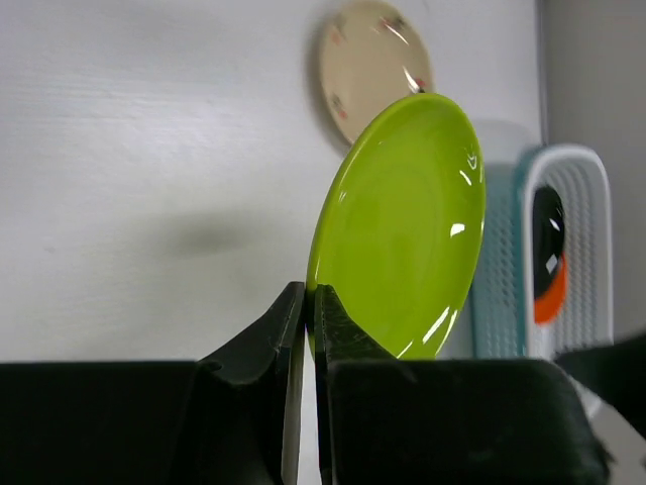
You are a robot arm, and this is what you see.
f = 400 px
the spot at pixel (130, 259) / the orange plate located at (550, 293) distance (centimeters)	51.7
sensor-to-spot at pixel (272, 203) distance (centimeters)	32.7
less depth (the spot at pixel (48, 185) vs the black plate located at (548, 228))	spot at pixel (48, 185)
the orange plate located at (550, 293) observed depth (centimeters)	53.4
lens-to-spot at pixel (241, 95) distance (centimeters)	30.6
the spot at pixel (328, 110) behind the spot at pixel (26, 28) (depth) (centimeters)	12.9
